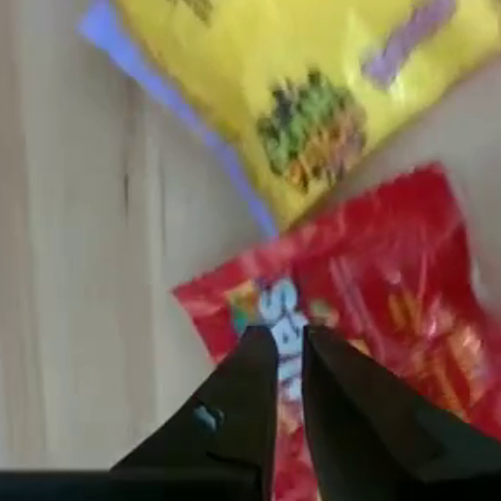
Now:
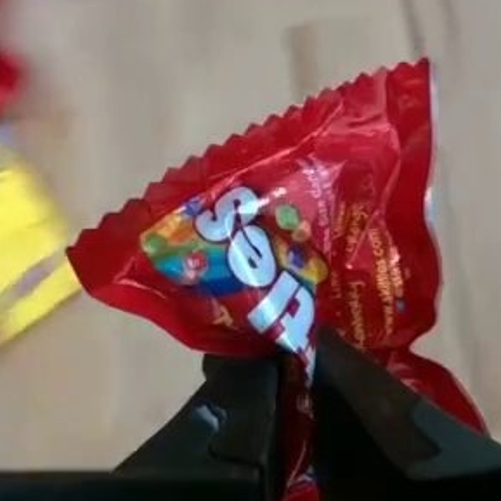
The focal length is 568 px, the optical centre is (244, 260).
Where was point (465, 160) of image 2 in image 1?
out of view
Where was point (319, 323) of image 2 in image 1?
moved
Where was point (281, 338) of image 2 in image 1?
moved
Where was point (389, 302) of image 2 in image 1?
moved
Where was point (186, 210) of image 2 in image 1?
moved
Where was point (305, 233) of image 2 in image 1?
moved
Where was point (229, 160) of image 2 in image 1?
moved
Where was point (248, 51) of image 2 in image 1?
out of view
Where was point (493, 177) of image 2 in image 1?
out of view
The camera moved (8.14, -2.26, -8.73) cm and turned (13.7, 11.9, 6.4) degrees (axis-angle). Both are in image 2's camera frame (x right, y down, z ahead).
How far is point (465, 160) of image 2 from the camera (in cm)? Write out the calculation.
Same point in image 1: out of view, so can't triangulate
Depth by eye ≈ 19.3 cm
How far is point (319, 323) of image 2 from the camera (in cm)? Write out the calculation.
Same point in image 1: it moved, so can't triangulate
Depth by eye ≈ 9.9 cm
